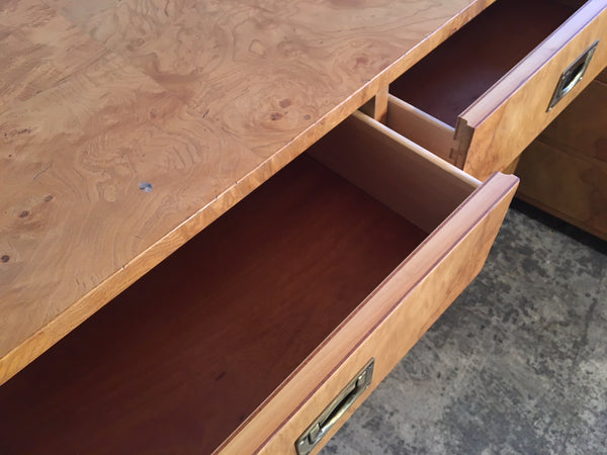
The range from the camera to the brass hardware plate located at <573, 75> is 83 cm.
